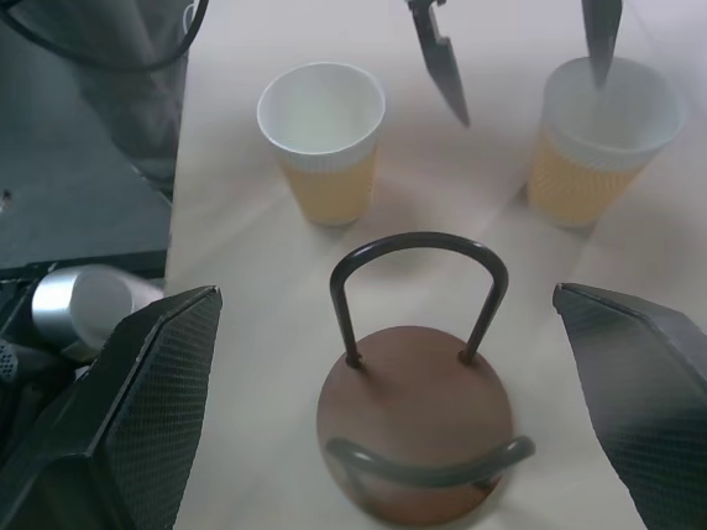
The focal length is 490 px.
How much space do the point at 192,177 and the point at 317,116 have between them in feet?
0.376

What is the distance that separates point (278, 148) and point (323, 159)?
2.6 cm

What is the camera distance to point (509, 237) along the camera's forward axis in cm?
32.5

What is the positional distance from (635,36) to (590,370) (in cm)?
43.4

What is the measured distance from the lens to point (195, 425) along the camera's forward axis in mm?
85

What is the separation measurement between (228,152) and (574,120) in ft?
0.781

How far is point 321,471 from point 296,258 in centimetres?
13.3

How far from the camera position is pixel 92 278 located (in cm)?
44.1

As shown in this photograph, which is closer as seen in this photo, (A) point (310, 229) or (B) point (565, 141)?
(B) point (565, 141)

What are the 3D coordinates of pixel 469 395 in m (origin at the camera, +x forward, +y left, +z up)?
(0.271, -0.064, -0.072)

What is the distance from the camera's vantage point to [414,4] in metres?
0.260

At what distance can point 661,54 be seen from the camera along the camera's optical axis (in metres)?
0.403

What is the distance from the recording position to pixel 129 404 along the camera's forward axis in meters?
0.063

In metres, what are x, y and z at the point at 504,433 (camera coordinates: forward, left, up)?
(0.261, -0.080, -0.089)

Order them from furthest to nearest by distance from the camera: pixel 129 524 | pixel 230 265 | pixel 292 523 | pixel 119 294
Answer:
pixel 119 294, pixel 230 265, pixel 292 523, pixel 129 524

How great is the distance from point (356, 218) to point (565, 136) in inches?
5.45

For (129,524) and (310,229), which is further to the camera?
(310,229)

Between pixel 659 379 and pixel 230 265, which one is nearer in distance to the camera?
pixel 659 379

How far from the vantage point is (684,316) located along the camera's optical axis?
0.252ft

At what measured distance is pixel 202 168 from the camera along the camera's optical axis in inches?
14.18

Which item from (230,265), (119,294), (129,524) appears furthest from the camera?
(119,294)

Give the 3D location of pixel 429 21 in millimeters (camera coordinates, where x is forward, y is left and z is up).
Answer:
(268, -42, 135)

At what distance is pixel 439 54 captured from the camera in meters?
0.284
